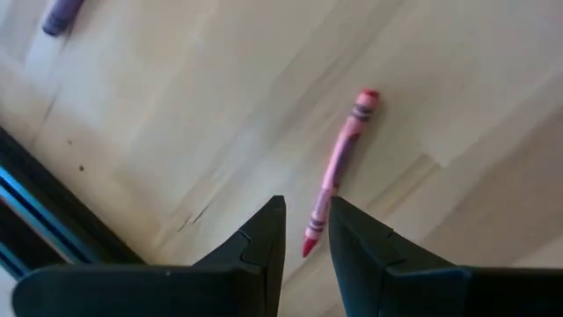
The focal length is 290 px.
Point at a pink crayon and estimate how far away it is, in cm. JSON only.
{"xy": [368, 98], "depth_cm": 13.1}
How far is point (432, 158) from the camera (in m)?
0.133
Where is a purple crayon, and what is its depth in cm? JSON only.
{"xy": [62, 18], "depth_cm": 16.1}
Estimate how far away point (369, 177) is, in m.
0.143
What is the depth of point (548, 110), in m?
0.117
